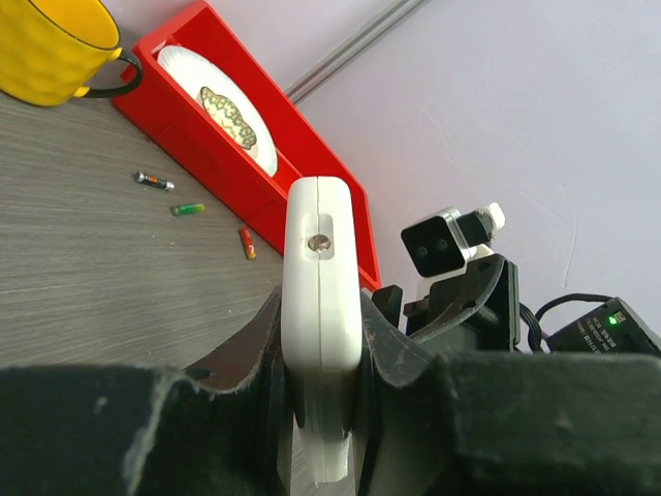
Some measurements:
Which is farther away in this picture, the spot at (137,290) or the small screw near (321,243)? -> The spot at (137,290)
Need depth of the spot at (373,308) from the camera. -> 124 millimetres
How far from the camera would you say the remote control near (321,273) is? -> 92 millimetres
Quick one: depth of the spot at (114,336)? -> 304 millimetres
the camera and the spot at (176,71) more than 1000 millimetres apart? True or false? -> False
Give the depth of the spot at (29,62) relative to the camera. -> 313 millimetres
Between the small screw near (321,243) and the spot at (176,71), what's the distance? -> 487 millimetres
